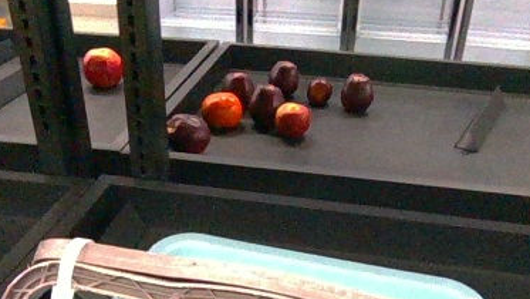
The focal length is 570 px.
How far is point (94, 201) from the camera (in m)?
0.800
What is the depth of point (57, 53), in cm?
80.8
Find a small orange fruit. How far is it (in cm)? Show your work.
Location: (223, 111)
Edge pixels: (201, 111), (242, 111)
Size in pixels = 242 − 201 = 41 px
Actual size ≈ 8.9 cm
Distance = focal length × actual size / size in pixels = 570 × 8.9 / 41 = 123.7 cm
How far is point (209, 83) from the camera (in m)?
1.390
